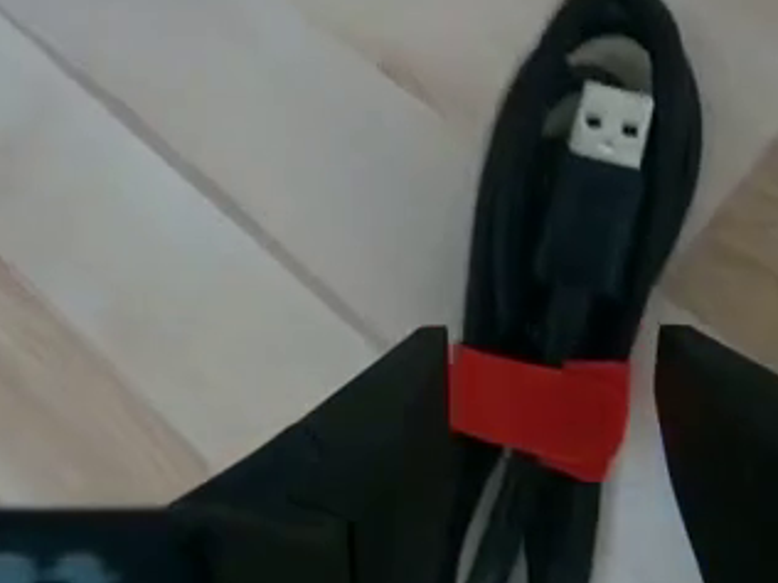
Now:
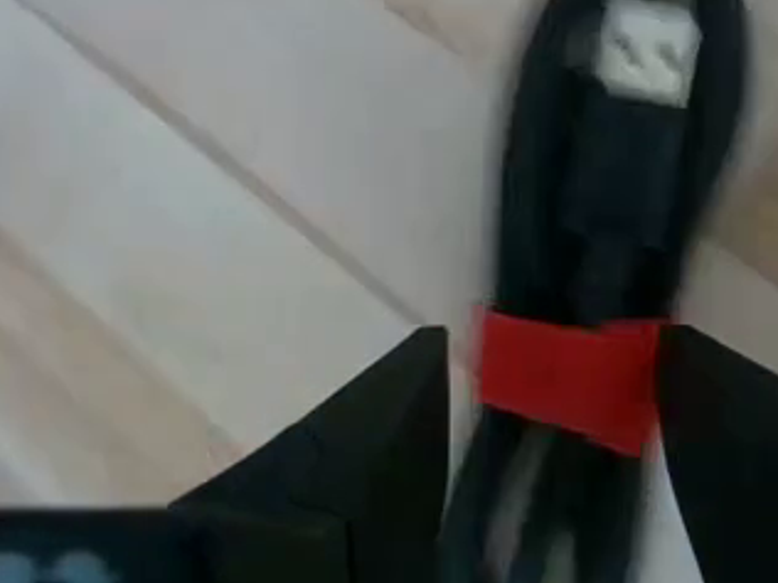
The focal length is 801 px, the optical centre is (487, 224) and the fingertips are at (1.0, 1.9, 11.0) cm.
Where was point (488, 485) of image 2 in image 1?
[460, 511]
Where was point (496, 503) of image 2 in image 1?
[467, 526]
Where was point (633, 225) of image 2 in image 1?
[595, 275]
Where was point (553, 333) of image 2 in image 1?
[520, 368]
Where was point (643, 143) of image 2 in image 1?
[607, 205]
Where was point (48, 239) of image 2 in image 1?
[43, 267]
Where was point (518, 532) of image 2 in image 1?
[473, 557]
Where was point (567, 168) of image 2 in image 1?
[535, 221]
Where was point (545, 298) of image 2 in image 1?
[513, 337]
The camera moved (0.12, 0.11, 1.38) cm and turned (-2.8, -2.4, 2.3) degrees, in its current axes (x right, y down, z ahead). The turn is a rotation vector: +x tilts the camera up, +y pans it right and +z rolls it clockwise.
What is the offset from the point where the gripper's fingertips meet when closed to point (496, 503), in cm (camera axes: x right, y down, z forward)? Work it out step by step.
Same point in image 1: (467, 526)
Lens distortion: small, but the shift is too small to rely on once the turn is undone
Depth ≈ 12.0 cm
Right of the camera = (x - centre x) · depth / focal length = (496 - 487) · 12.0 / 801 = 0.1 cm
Down from the camera = (y - centre y) · depth / focal length = (503 - 224) · 12.0 / 801 = 4.2 cm
Offset = (right, down, depth) - fingertips = (0.1, 4.2, 12.0) - (1.0, 1.9, 11.0) = (-0.9, 2.3, 1.0) cm
Would the fingertips close on that exact spot? no
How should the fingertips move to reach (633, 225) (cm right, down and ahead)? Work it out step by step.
Same point in image 1: (595, 275)
Lens distortion: small
With the camera's turn undone = (595, 275) rotated by (2.8, 2.4, -2.3) degrees = (630, 231)
Parallax in y = 231 - 225 = 6 px, too small to triangulate
Depth ≈ 11.1 cm
Right of the camera = (x - centre x) · depth / focal length = (633 - 487) · 11.1 / 801 = 2.0 cm
Down from the camera = (y - centre y) · depth / focal length = (225 - 224) · 11.1 / 801 = 0.0 cm
Offset = (right, down, depth) - fingertips = (2.0, 0.0, 11.1) - (1.0, 1.9, 11.0) = (1.0, -1.9, 0.1) cm
Would the fingertips close on that exact spot? maybe
